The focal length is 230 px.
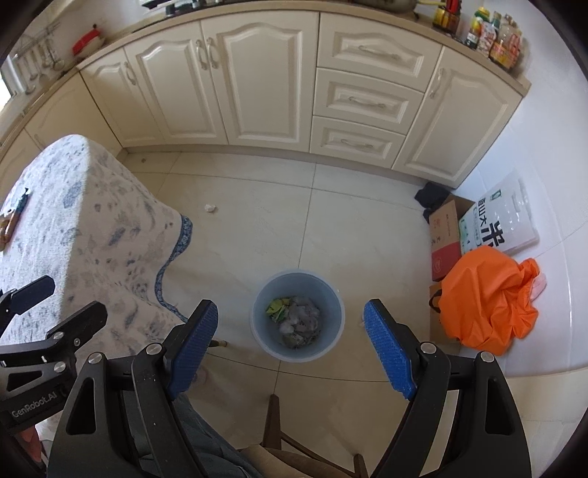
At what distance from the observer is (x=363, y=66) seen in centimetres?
53.3

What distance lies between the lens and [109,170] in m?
0.220

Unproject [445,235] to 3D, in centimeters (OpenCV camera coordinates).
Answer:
(62.3, -2.0, 74.2)

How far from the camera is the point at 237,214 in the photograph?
3.018 feet

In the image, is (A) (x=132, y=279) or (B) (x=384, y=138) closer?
(A) (x=132, y=279)

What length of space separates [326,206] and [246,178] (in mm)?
385

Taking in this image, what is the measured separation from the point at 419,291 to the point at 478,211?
39.3 centimetres

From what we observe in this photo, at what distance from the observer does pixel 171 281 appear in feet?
2.633

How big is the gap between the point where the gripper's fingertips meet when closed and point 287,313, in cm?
61.7

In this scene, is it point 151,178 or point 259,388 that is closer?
point 259,388

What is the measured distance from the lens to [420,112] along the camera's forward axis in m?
0.619

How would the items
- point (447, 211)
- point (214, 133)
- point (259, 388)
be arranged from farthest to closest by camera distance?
point (214, 133)
point (447, 211)
point (259, 388)

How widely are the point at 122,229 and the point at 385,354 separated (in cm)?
29.5

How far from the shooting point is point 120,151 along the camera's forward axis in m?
1.035

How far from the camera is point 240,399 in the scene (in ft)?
2.068

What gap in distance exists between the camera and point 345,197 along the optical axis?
95.4cm

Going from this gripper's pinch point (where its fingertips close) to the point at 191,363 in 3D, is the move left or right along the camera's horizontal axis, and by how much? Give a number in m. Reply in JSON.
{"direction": "left", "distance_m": 0.040}

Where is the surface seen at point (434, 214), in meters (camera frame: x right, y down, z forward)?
(0.642, -0.113, 0.843)

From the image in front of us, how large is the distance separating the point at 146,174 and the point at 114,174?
1015 millimetres

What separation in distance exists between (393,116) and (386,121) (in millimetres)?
38

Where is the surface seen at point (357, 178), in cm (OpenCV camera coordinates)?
(31.9, -29.0, 100.0)

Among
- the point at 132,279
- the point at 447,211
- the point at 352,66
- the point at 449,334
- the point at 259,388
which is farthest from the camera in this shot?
the point at 447,211

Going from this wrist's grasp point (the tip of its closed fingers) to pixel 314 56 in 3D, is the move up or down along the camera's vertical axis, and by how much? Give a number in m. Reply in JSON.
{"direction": "up", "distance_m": 0.620}

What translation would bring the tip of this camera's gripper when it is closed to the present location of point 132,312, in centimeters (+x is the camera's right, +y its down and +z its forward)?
(-19.1, 5.2, 8.9)

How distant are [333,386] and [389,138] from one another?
95.3cm

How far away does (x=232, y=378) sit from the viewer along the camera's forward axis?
2.170ft
